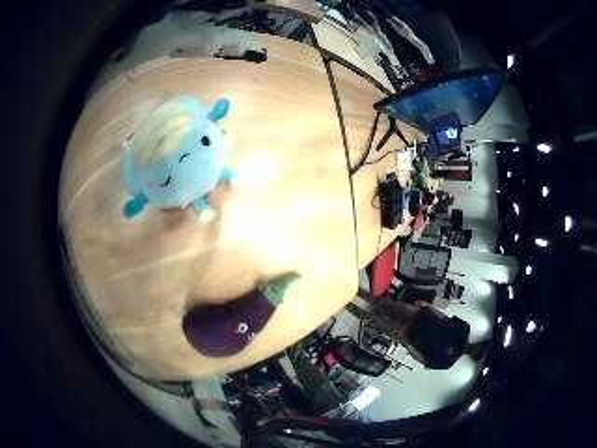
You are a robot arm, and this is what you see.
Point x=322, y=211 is 0.0 centimetres above the work surface.
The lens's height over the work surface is 21.7 centimetres.
